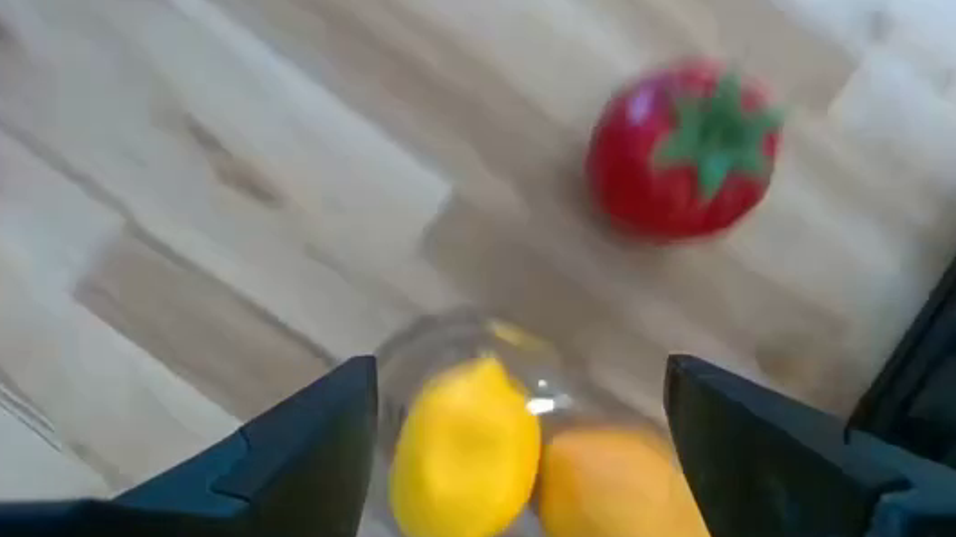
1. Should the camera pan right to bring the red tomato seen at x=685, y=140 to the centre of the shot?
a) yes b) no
a
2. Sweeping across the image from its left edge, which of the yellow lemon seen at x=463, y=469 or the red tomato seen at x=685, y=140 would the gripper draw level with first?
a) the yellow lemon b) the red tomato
a
